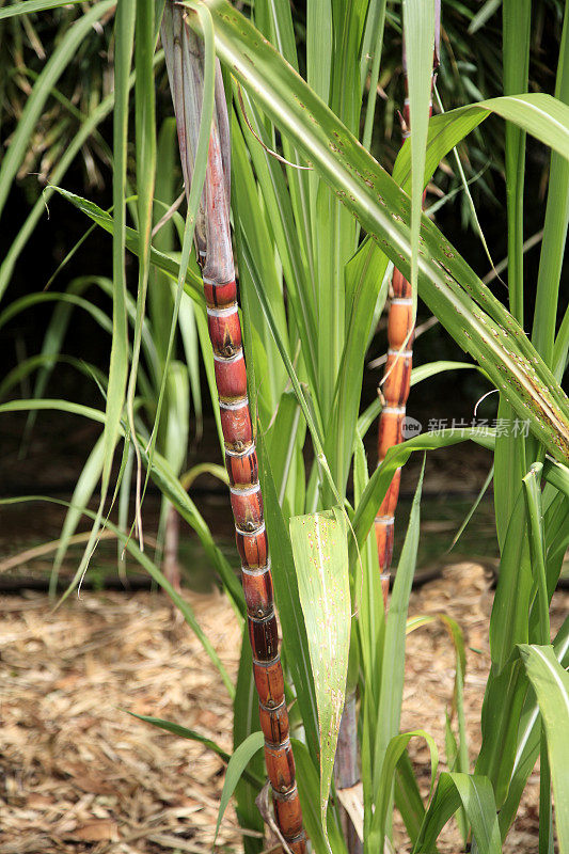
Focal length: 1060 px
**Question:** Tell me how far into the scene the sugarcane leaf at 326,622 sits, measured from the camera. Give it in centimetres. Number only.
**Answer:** 112.1

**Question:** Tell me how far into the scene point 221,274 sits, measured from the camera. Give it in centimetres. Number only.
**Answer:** 110.3

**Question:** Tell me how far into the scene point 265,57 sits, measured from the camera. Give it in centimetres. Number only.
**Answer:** 99.8

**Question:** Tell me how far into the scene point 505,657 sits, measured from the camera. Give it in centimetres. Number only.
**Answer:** 127.8

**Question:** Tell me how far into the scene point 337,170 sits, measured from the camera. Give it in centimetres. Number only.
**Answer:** 102.4

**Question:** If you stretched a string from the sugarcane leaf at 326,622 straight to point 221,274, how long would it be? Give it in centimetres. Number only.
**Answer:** 38.3

